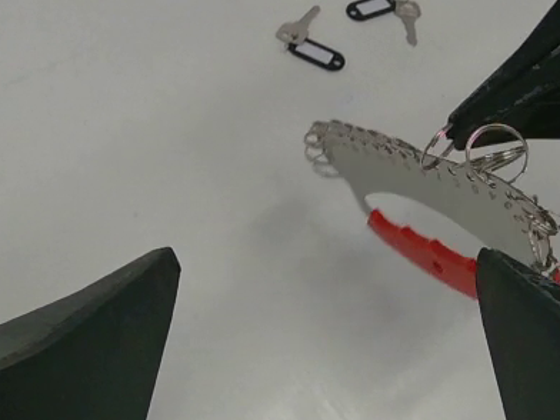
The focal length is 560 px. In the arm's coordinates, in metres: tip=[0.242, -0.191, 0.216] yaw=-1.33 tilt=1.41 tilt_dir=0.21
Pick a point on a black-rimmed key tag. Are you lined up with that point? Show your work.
Black-rimmed key tag: at (366, 9)
Going straight down, the gripper lands at: (269, 399)
Error right in the picture ≈ 0.066 m
Error up in the picture ≈ 0.325 m
Picture right, in the arm's axes = (cos(yaw), sin(yaw)) = (cos(-1.33), sin(-1.33)) = (0.238, -0.971)
Picture up, in the arm's axes = (-sin(yaw), cos(yaw)) = (0.971, 0.238)
Move = error right * picture right + error up * picture up = 0.066 * (0.238, -0.971) + 0.325 * (0.971, 0.238) = (0.331, 0.013) m
Goal = tip + move = (0.242, -0.191) + (0.331, 0.013) = (0.573, -0.178) m
Distance to move = sqrt(0.331^2 + 0.013^2) = 0.331 m
Lined up (within 0.02 m)? 0.331 >= 0.02, so no
